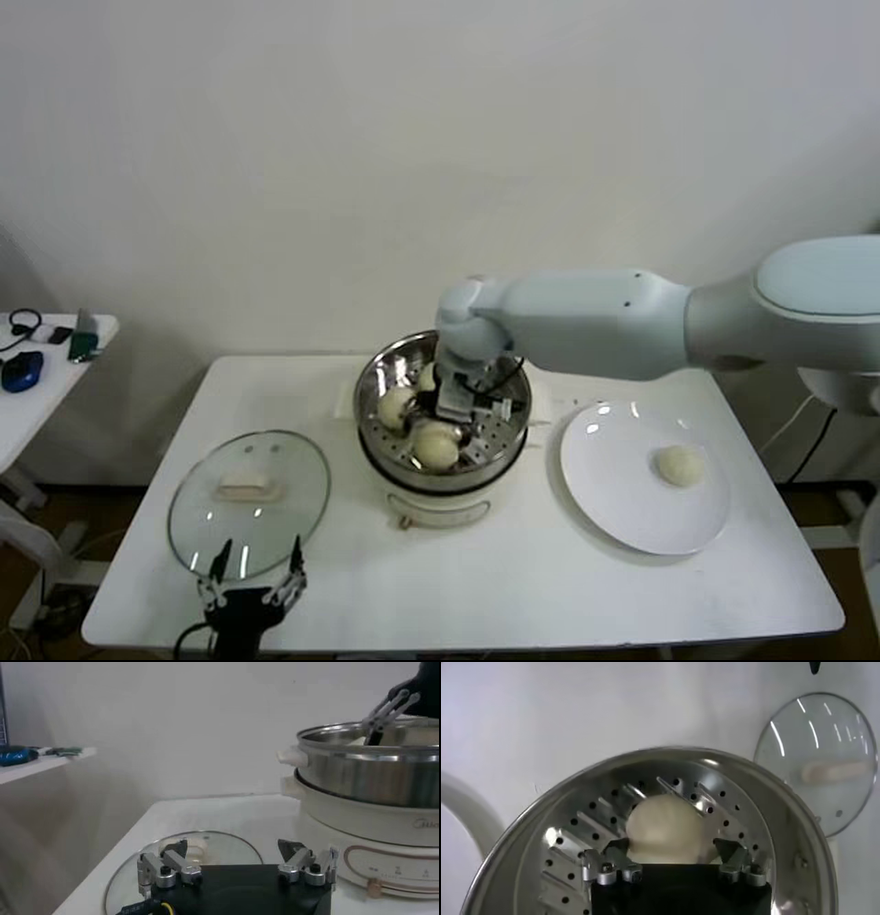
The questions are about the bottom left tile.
Prompt: Please compute the straight-line distance between the point at x=392, y=837 and the point at x=117, y=780.
1) 0.768 meters
2) 0.165 meters
3) 0.356 meters
Response: 1)

Prompt: Tell me the distance between the camera and the point at x=334, y=720.
1) 0.636 meters
2) 1.135 meters
3) 2.024 meters
Response: 1)

Prompt: is the camera less than 0.33 meters away from the point at x=169, y=752
1) No
2) Yes
Response: 1)

Prompt: depth check: the point at x=145, y=809 beyond the point at x=418, y=795?
1) Yes
2) No
Response: 1)

